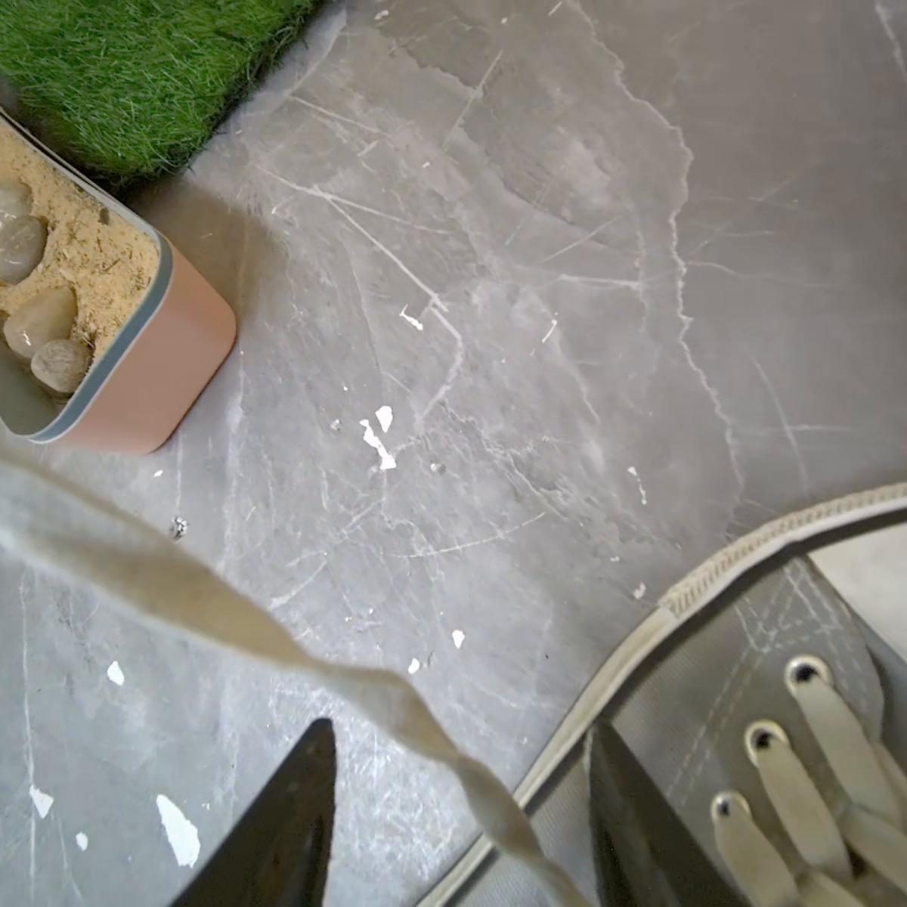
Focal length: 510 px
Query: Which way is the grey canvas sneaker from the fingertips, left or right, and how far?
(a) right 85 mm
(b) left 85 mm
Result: (a)
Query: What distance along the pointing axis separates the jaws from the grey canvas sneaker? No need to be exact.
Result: 9 mm
